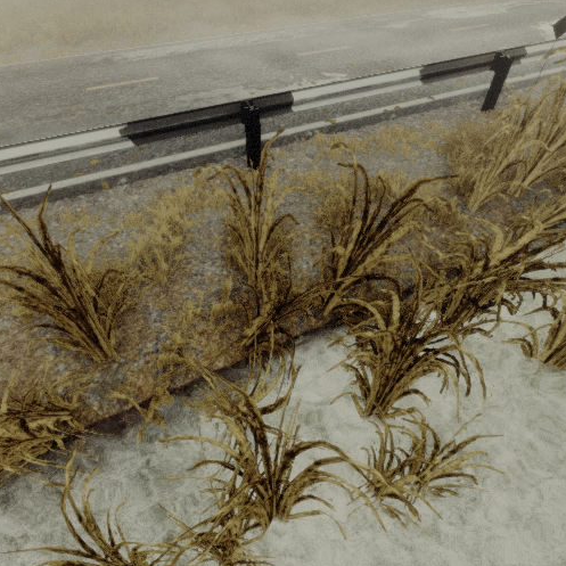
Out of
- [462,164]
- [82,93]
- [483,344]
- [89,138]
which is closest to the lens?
[483,344]

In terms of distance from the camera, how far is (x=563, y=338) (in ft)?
11.3

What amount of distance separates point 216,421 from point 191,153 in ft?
14.3

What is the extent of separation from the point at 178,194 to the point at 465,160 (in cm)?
414

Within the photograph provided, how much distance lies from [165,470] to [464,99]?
8.59m

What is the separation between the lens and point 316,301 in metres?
3.59

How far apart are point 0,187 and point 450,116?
25.5 feet

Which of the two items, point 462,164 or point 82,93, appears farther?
point 82,93

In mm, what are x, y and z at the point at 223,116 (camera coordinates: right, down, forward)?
(-859, -2351, 5321)

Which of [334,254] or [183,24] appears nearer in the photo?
[334,254]

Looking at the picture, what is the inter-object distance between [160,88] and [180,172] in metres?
3.31

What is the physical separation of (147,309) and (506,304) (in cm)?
345

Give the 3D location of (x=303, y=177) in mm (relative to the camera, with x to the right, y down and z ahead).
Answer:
(297, -1599, 5704)

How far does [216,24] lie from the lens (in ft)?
44.8

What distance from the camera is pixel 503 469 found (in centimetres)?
318

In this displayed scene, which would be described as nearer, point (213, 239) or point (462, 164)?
point (213, 239)

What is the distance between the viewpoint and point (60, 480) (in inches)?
110

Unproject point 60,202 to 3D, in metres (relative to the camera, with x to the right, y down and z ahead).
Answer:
(-3.14, -1.13, 5.07)

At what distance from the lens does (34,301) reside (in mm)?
2267

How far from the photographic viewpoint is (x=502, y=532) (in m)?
2.83

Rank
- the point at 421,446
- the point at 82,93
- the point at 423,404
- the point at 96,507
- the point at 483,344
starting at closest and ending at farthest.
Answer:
the point at 421,446 → the point at 96,507 → the point at 423,404 → the point at 483,344 → the point at 82,93

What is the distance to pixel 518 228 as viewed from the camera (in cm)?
504

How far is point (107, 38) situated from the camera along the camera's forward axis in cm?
1213
